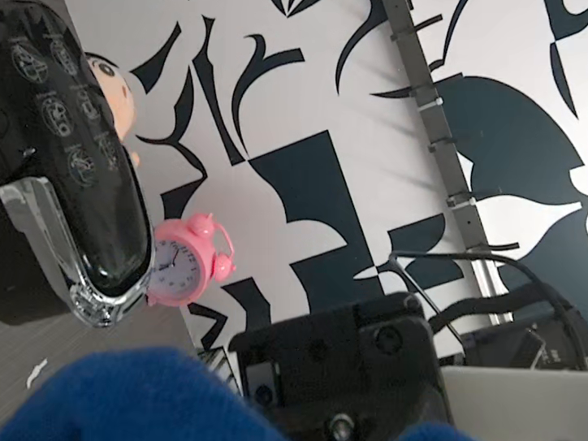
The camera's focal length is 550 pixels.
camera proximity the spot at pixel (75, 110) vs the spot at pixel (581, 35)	The spot at pixel (75, 110)
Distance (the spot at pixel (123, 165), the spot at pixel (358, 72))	48 cm
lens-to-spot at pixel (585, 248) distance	76 cm
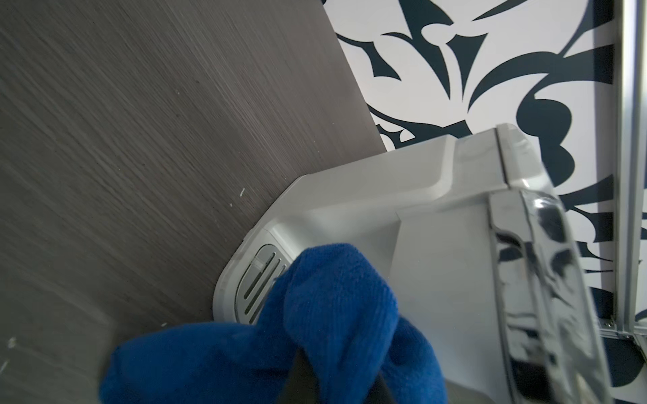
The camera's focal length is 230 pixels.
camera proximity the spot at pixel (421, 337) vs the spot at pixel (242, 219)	The spot at pixel (421, 337)
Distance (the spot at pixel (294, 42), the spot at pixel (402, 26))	22 cm
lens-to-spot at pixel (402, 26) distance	43 cm
